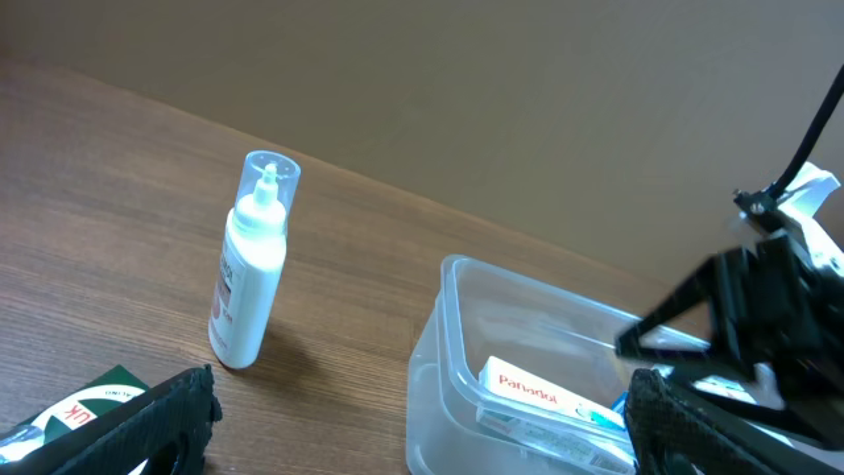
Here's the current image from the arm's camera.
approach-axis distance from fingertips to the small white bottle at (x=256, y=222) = 145 millimetres
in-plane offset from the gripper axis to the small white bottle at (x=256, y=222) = left by 92 millimetres and down by 24 millimetres
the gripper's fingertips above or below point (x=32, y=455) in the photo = above
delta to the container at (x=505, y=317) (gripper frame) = right by 66 millimetres, down by 136 millimetres and forward by 211 millimetres
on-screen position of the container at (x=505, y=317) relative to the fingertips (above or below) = above
